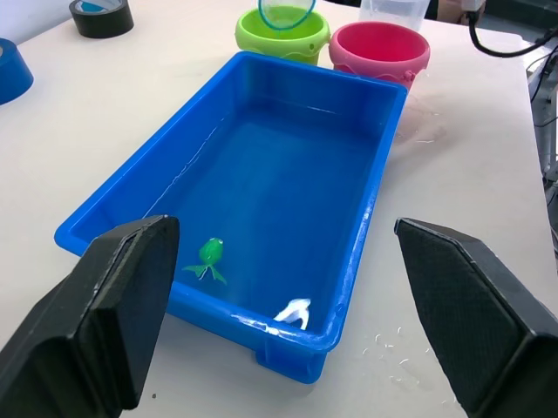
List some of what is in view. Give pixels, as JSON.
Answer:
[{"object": "clear cup", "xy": [394, 10]}]

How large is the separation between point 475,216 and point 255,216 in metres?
0.216

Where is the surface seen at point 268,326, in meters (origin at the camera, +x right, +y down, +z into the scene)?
(-0.005, 0.062, 0.184)

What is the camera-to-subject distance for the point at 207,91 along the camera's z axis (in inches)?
13.13

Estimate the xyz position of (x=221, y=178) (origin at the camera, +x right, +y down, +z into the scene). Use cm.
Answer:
(-5.5, -3.3, 33.5)

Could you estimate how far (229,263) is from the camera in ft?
0.888

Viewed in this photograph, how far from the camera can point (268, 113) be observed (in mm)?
413

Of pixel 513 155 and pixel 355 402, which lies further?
pixel 513 155

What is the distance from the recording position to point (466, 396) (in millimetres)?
69

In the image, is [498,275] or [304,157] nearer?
[498,275]

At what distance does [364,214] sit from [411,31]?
30.2 cm

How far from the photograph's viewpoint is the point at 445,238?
0.256 ft

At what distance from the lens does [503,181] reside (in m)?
0.365

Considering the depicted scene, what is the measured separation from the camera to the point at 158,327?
0.082 metres

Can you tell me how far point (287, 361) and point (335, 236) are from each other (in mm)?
115

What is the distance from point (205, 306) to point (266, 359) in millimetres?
61

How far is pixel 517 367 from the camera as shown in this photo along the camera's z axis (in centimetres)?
5.8

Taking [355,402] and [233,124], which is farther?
[233,124]
